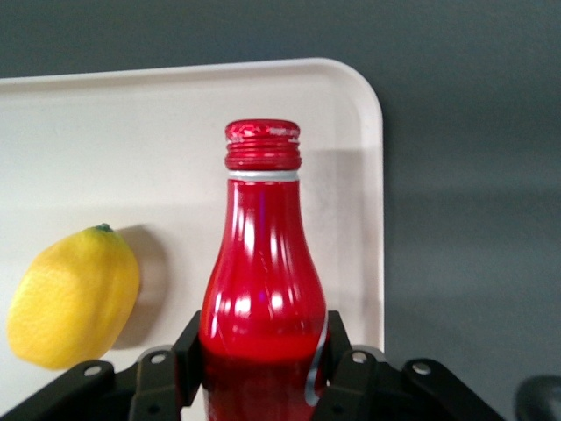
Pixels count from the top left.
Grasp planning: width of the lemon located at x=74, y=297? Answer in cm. Looks like 5.3 cm.
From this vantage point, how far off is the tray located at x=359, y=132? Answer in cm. Estimated at 18.9 cm.
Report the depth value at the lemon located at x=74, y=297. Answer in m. Approximately 0.157 m.
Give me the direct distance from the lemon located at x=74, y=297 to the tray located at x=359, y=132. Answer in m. Just about 0.167 m.
